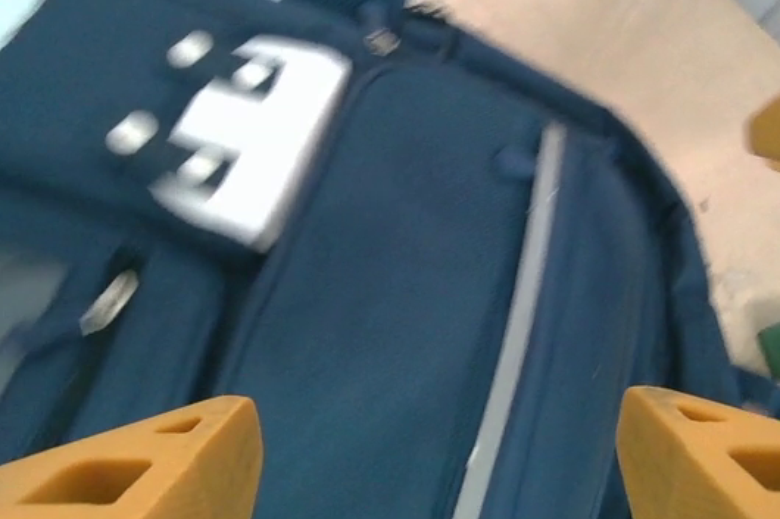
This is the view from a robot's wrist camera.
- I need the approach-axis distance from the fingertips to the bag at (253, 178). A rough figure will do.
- 171mm more.
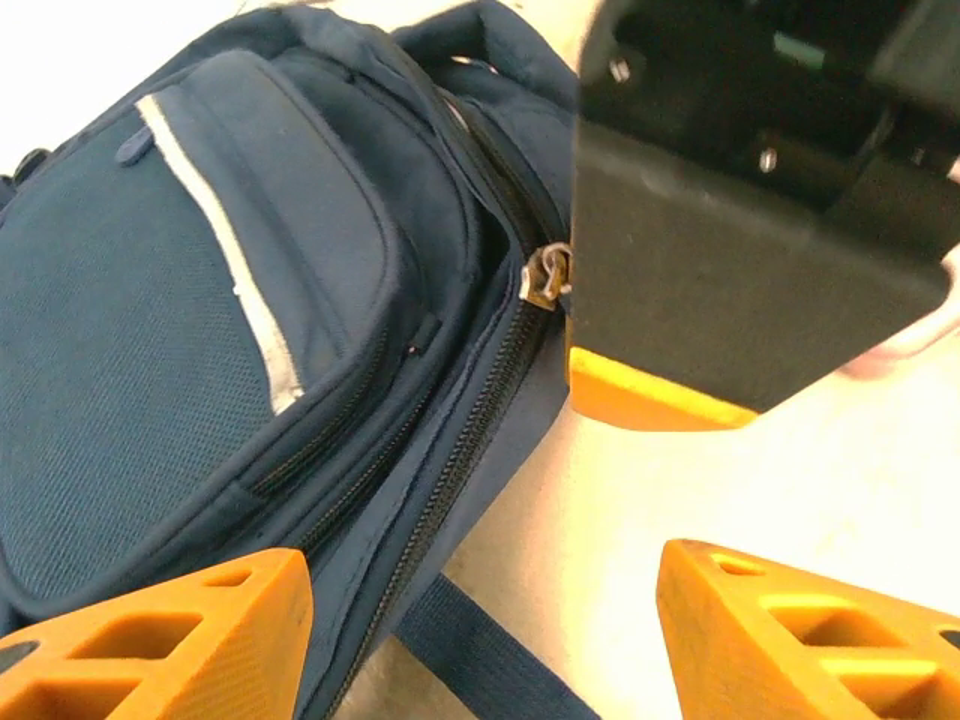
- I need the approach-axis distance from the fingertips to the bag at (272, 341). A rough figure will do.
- 84mm more.
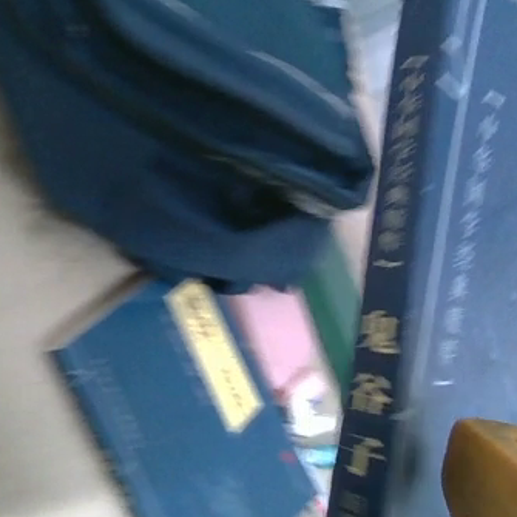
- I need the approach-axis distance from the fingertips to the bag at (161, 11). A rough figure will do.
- 262mm more.
